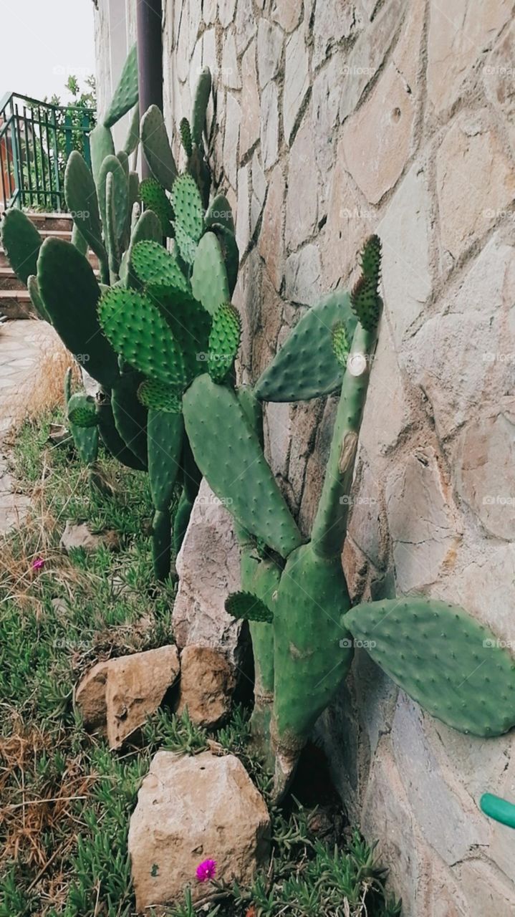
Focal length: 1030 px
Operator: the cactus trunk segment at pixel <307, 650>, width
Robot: Roughly 0.12 metres.
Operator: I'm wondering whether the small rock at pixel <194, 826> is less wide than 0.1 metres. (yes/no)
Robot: No.
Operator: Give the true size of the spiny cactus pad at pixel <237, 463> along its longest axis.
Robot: Roughly 0.33 metres.
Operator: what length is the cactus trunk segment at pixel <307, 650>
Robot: Roughly 0.38 metres.
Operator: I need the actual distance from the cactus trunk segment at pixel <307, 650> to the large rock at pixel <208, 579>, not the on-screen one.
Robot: Roughly 0.54 metres.
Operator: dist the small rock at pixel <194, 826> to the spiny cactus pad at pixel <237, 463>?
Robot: Roughly 0.58 metres.
